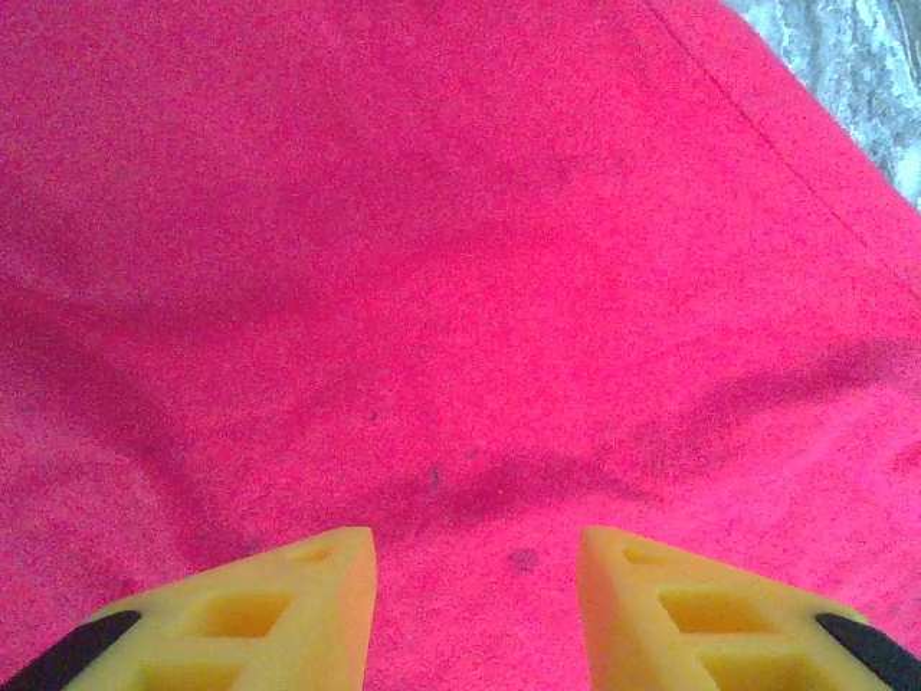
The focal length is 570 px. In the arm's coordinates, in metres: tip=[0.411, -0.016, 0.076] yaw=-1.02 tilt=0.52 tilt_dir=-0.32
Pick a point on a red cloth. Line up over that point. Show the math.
Red cloth: pixel (471, 279)
Spot straight below the gripper: (383, 456)
Offset right in the image ≈ 0.024 m
Offset up in the image ≈ 0.045 m
Image right, in the arm's axes = (cos(yaw), sin(yaw)) = (cos(-1.02), sin(-1.02)) = (0.523, -0.852)
Image up, in the arm's axes = (-sin(yaw), cos(yaw)) = (0.852, 0.523)
Move = offset right × image right + offset up × image up = 0.024 × (0.523, -0.852) + 0.045 × (0.852, 0.523) = (0.051, 0.003) m
Target = tip + move = (0.411, -0.016) + (0.051, 0.003) = (0.462, -0.013) m
Distance to move = √(0.051² + 0.003²) = 0.051 m
Already lined up (within 0.02 m)? 0.051 ≥ 0.02, so no
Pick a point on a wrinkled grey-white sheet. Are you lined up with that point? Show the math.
Wrinkled grey-white sheet: pixel (852, 51)
Spot straight below the gripper: (383, 456)
Offset right in the image ≈ 0.163 m
Offset up in the image ≈ 0.123 m
Image right, in the arm's axes = (cos(yaw), sin(yaw)) = (cos(-1.02), sin(-1.02)) = (0.523, -0.852)
Image up, in the arm's axes = (-sin(yaw), cos(yaw)) = (0.852, 0.523)
Move = offset right × image right + offset up × image up = 0.163 × (0.523, -0.852) + 0.123 × (0.852, 0.523) = (0.190, -0.075) m
Target = tip + move = (0.411, -0.016) + (0.190, -0.075) = (0.601, -0.091) m
Distance to move = √(0.190² + (-0.075)²) = 0.204 m
Lined up (within 0.02 m)? 0.204 ≥ 0.02, so no
